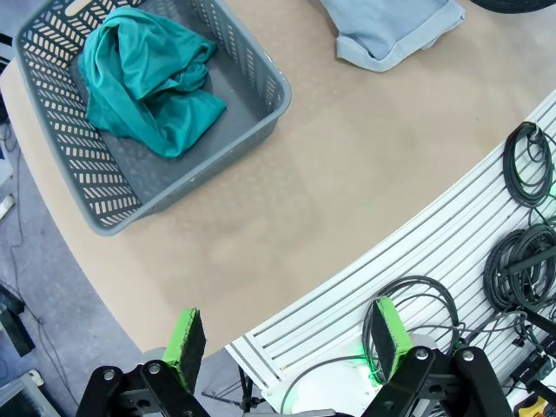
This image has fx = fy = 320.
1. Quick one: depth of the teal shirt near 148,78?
From where the picture was taken, the teal shirt near 148,78 is about 0.285 metres away.
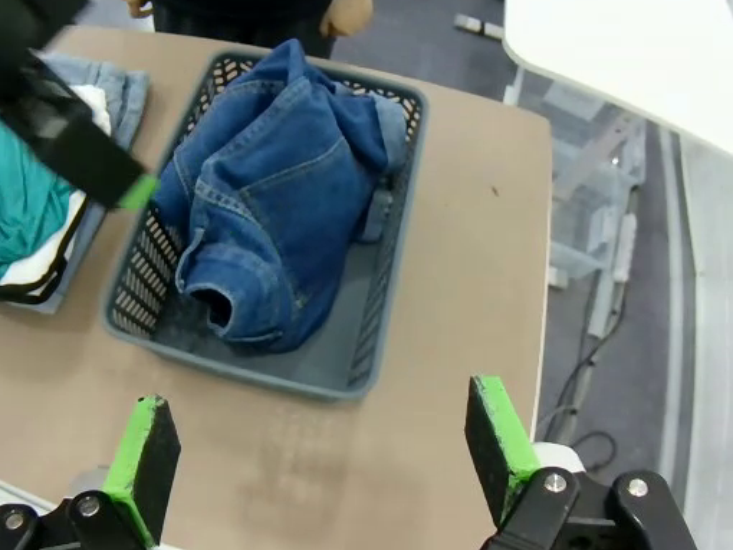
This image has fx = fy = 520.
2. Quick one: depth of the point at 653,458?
From where the picture was taken, the point at 653,458 is about 1.429 metres away.
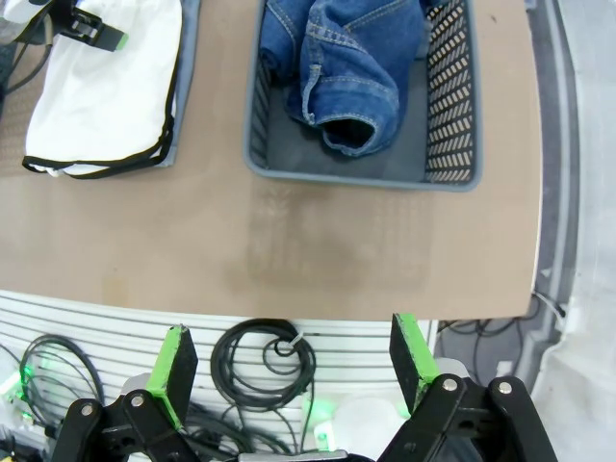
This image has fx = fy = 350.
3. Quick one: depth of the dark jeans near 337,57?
From where the picture was taken, the dark jeans near 337,57 is about 0.274 metres away.
